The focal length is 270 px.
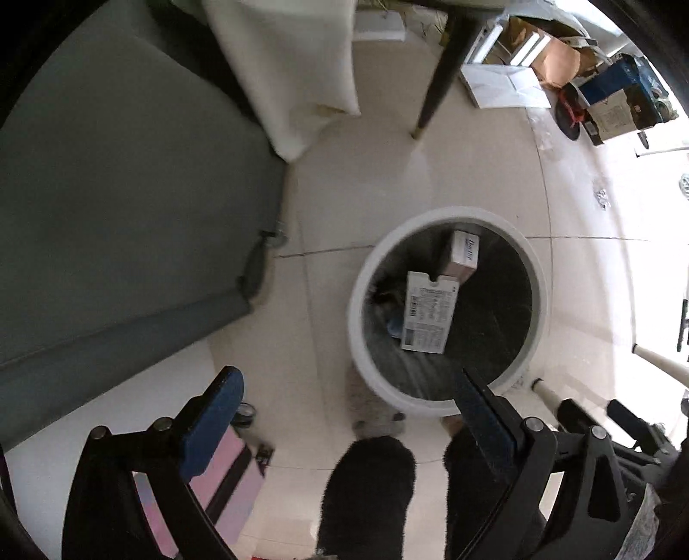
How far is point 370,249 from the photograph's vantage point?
0.518m

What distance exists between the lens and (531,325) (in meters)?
0.272

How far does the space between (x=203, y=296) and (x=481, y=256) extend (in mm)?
377

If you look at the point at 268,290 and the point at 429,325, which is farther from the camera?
the point at 268,290

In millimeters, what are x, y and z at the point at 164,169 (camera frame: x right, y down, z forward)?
(-172, -116, 192)

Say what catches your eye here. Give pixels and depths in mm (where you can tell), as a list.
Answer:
- grey sofa (107, 215)
- round white trash bin (536, 301): 263 mm
- dark chair leg (435, 86): 273 mm
- white medicine box (428, 316): 369 mm

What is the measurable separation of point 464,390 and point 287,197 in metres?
0.504

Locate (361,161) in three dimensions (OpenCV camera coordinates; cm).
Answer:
(3.2, -26.1, 49.2)

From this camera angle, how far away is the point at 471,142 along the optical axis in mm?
467

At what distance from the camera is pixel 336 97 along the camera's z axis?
0.965 ft

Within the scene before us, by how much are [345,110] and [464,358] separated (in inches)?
16.47

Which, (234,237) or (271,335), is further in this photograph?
(271,335)

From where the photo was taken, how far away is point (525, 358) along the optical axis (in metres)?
0.269

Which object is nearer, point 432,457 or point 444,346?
point 444,346

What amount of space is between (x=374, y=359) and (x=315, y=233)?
306mm

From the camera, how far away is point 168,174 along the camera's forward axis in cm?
19.9

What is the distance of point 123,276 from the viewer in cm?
17.5

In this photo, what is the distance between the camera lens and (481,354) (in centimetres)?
34.0
